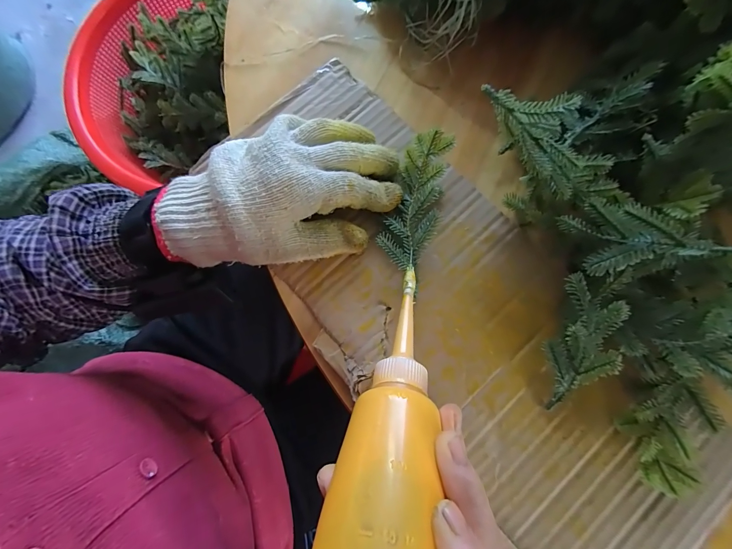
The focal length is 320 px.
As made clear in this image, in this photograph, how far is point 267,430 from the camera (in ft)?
1.22

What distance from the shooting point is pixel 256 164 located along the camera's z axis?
0.730 ft

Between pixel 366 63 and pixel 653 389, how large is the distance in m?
0.35

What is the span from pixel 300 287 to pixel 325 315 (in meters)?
0.03

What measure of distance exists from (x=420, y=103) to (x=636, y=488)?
0.34 meters

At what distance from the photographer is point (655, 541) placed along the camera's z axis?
21.6 centimetres

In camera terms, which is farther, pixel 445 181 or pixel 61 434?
pixel 445 181

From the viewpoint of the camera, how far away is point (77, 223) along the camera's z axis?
237 millimetres

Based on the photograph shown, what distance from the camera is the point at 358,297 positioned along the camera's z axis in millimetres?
259

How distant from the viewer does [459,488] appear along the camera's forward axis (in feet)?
0.44

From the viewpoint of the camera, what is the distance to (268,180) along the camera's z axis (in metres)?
0.21

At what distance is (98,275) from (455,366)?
0.910 feet

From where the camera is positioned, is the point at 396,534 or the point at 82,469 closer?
the point at 396,534

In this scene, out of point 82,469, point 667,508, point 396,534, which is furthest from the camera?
point 667,508

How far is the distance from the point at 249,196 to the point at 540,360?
241 mm

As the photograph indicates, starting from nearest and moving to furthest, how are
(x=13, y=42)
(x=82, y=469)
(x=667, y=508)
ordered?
(x=82, y=469) < (x=667, y=508) < (x=13, y=42)

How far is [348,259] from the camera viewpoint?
0.26 metres

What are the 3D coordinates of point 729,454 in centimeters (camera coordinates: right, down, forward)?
(25.3, 12.5, 22.5)

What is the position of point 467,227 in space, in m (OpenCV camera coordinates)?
(0.084, -0.039, 0.266)

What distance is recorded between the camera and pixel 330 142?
243 mm

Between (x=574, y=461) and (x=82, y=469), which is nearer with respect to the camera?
(x=82, y=469)

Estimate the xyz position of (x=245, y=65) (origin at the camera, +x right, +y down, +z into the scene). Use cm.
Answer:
(-11.5, -19.9, 30.9)

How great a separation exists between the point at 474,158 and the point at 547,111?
99 millimetres
